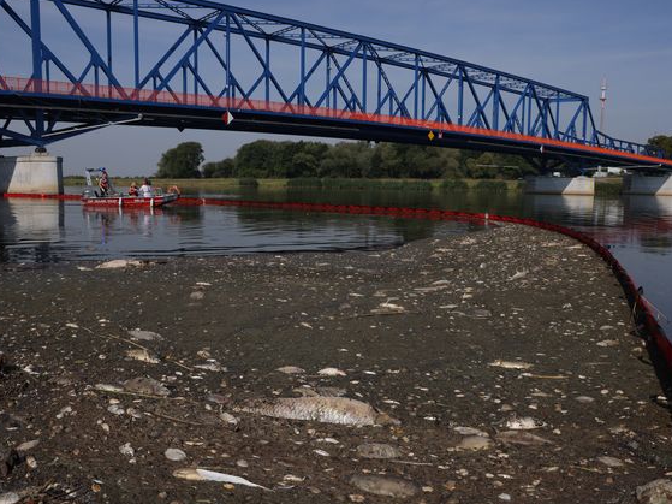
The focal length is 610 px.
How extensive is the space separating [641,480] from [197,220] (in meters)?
33.4

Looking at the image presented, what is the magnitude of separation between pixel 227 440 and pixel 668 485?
349 centimetres

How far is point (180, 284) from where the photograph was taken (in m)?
12.4

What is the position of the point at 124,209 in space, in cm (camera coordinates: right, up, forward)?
(-1526, 303, 4344)

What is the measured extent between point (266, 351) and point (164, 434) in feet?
9.08

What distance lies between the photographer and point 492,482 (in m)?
4.72

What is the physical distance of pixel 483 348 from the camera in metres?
8.44

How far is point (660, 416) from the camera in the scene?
6.07 m

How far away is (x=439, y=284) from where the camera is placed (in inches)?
517

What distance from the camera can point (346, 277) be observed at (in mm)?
14498

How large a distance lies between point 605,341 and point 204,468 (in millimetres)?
6433

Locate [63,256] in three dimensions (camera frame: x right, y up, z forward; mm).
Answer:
(-8420, -148, 18546)

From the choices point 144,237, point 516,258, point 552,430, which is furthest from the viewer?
point 144,237

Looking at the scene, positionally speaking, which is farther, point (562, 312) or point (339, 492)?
point (562, 312)

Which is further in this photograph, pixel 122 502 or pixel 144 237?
pixel 144 237

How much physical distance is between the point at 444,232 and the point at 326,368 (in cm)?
2293

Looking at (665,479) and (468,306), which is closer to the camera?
(665,479)

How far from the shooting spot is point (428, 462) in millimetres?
5032

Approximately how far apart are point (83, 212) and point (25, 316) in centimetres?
3458

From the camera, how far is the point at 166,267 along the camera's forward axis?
49.9 feet

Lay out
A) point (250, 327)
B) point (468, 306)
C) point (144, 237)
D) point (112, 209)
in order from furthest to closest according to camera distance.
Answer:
point (112, 209) → point (144, 237) → point (468, 306) → point (250, 327)

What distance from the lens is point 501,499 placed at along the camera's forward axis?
447 cm

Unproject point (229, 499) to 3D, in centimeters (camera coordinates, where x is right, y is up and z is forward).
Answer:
(-76, -176, 430)
